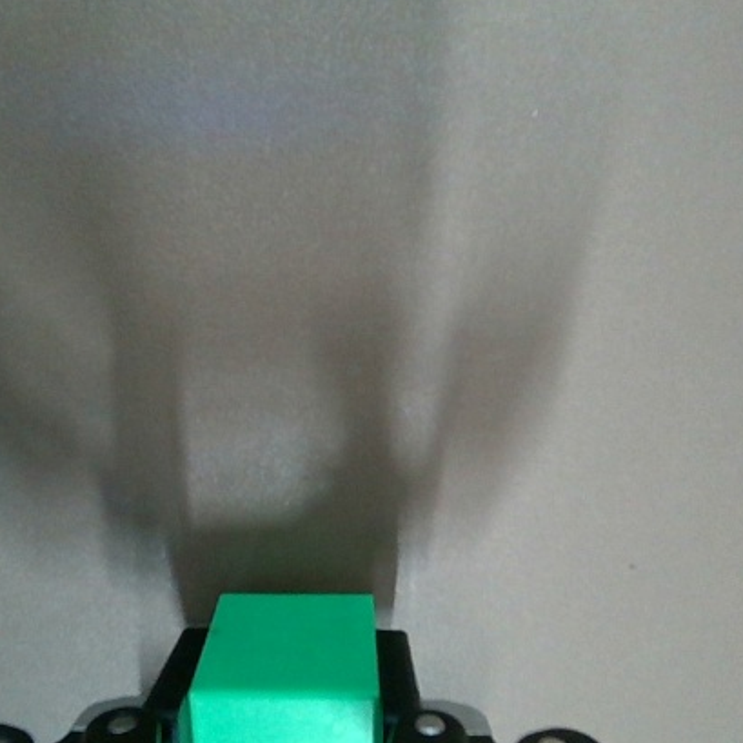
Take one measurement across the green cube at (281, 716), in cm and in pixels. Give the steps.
True span ≈ 3.5 cm
Edges: (189, 716), (380, 716)
Apparent span = 380 − 189 = 191 px
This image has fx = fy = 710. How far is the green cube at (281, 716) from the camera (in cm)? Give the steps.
Distance = focal length × true span / apparent span = 710 × 3.5 / 191 = 13.0 cm
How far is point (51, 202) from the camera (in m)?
0.130
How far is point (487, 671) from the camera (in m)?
0.182
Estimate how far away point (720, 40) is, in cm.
12.5
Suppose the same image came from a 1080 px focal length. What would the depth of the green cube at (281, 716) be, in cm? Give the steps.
Distance = focal length × true span / apparent span = 1080 × 3.5 / 191 = 19.8 cm
